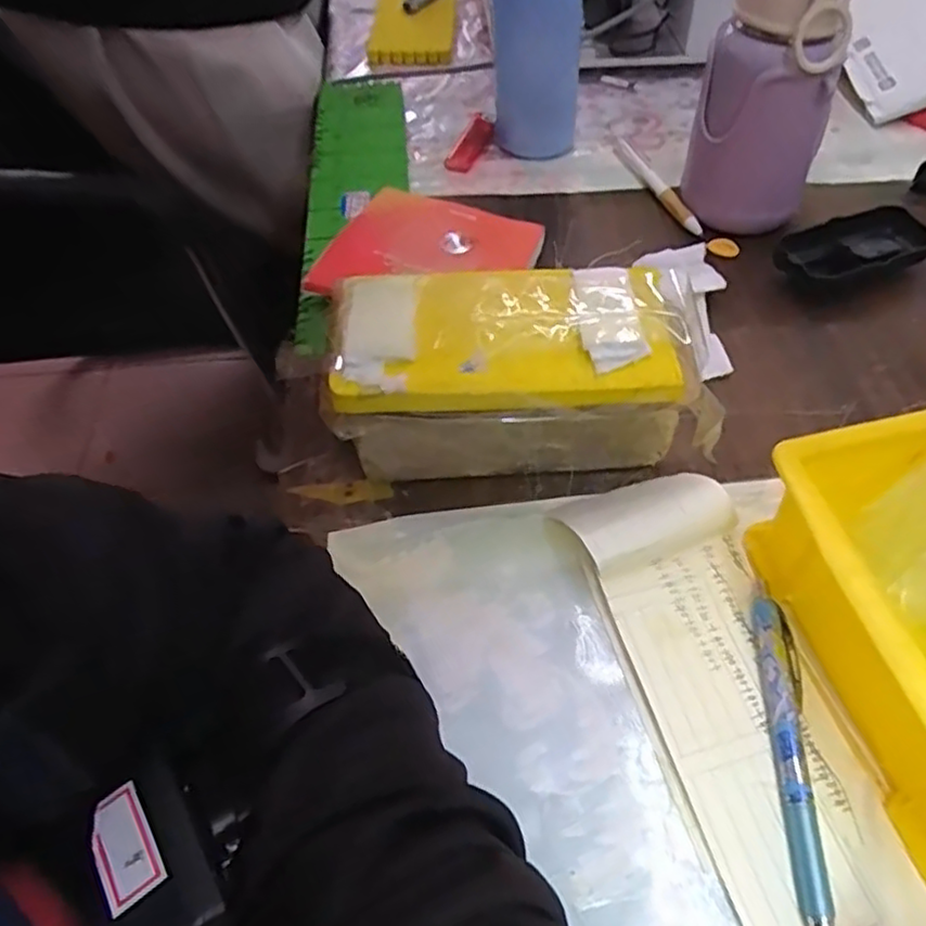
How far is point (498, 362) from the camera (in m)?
0.32
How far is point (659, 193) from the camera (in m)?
0.56
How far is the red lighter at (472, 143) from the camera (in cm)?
60.3
